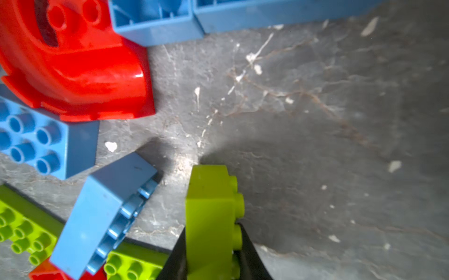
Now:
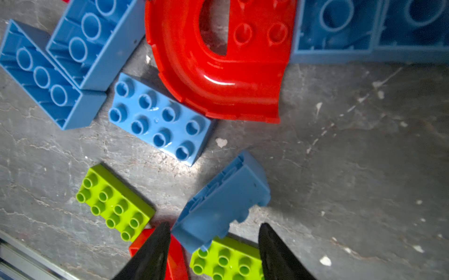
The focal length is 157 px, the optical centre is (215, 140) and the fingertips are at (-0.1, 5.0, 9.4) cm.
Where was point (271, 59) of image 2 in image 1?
[106, 43]
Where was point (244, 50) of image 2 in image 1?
[70, 36]
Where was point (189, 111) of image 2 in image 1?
[44, 117]
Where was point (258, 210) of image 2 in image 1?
[166, 215]
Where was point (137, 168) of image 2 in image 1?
[40, 184]
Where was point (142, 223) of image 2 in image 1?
[49, 245]
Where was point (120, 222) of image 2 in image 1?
[29, 245]
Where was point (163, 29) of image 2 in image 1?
out of view
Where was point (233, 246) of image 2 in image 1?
[144, 258]
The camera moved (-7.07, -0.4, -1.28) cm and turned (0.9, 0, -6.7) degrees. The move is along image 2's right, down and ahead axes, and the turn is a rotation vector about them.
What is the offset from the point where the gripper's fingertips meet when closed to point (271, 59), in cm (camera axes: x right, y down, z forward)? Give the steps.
In image 1: (106, 43)
Lens distortion: small
Corrected for the turn = (106, 43) rotated by (-0.9, 0, 6.7) degrees = (119, 34)
Parallax in x = 119 - 271 = -152 px
Pixels from centre = 119 - 215 = -96 px
Depth = (focal length × move right - pixels from centre × move ahead) / parallax = (157 × (-7.07) - (-96) × (-1.28)) / (-152) = (-1109.99 - 122.88) / (-152) = -1232.87 / (-152) = 8.1 cm
Right of the camera ≈ 2.9 cm
Down from the camera ≈ -3.9 cm
Offset = (right, down, depth) - fingertips = (2.9, -3.9, 8.1) - (-0.1, 5.0, 9.4) = (3.0, -8.9, -1.3) cm
Between the fingers? no
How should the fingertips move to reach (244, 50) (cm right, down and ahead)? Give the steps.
In image 1: (70, 36)
Lens distortion: small
Corrected for the turn = (70, 36) rotated by (-0.9, 0, 6.7) degrees = (84, 24)
Parallax in x = 84 - 244 = -160 px
Pixels from centre = 84 - 215 = -131 px
Depth = (focal length × move right - pixels from centre × move ahead) / parallax = (157 × (-7.07) - (-131) × (-1.28)) / (-160) = (-1109.99 - 167.68) / (-160) = -1277.67 / (-160) = 8.0 cm
Right of the camera ≈ 1.5 cm
Down from the camera ≈ -4.3 cm
Offset = (right, down, depth) - fingertips = (1.5, -4.3, 8.0) - (-0.1, 5.0, 9.4) = (1.6, -9.3, -1.4) cm
Between the fingers? no
